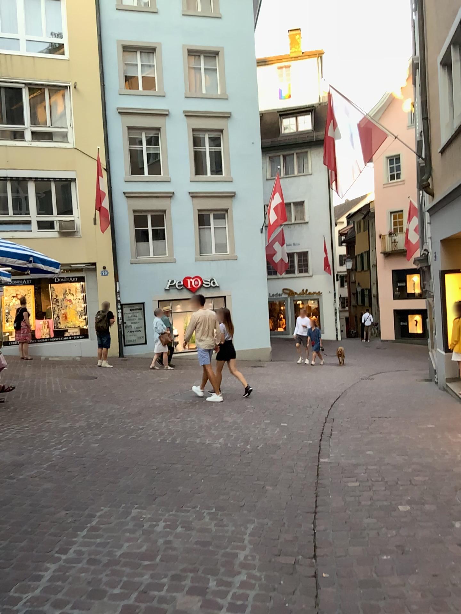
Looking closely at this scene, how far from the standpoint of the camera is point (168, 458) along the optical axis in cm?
467

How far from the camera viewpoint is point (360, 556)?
285cm

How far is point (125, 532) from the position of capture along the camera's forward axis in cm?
313

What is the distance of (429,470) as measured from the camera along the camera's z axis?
4.23 m

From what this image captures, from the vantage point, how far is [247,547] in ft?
9.78

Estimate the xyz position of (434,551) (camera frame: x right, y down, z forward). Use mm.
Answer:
(1142, 1401, 2840)

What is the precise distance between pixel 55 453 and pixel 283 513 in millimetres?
2340

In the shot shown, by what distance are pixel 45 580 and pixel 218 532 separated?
3.40ft

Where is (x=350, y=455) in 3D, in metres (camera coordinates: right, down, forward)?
(1.13, 1.45, 4.75)

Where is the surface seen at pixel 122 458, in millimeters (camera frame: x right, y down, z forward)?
(-971, 1433, 4629)

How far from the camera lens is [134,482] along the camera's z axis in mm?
4031

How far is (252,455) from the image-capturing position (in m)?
4.81

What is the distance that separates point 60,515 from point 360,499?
209 centimetres

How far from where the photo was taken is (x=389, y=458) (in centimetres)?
462

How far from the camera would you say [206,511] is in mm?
3496
